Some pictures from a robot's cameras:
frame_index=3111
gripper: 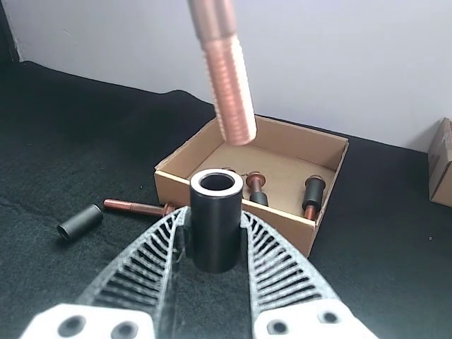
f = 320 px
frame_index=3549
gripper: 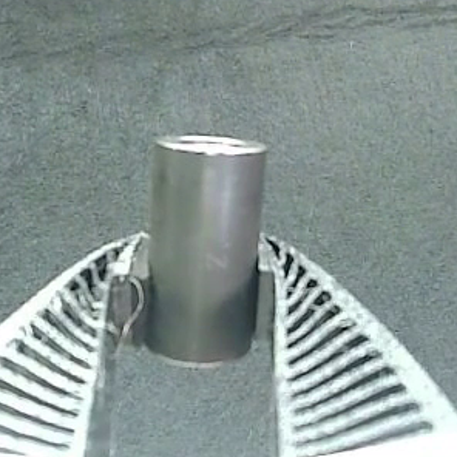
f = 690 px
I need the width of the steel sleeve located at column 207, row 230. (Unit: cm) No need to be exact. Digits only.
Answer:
2
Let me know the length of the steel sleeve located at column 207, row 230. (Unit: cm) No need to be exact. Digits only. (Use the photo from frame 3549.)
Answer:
4
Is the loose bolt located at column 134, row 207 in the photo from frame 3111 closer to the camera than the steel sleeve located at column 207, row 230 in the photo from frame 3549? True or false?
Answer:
False.
